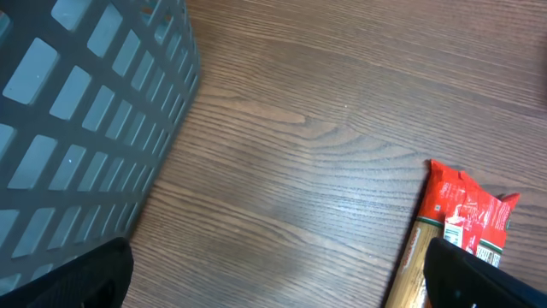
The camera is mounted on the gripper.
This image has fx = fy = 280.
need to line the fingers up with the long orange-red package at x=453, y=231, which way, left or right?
To grasp the long orange-red package at x=453, y=231, the jaws have to slide right.
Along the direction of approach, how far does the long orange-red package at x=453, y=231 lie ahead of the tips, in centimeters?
Looking down the gripper's axis, the fingertips are behind the long orange-red package at x=453, y=231 by 13.0 centimetres.
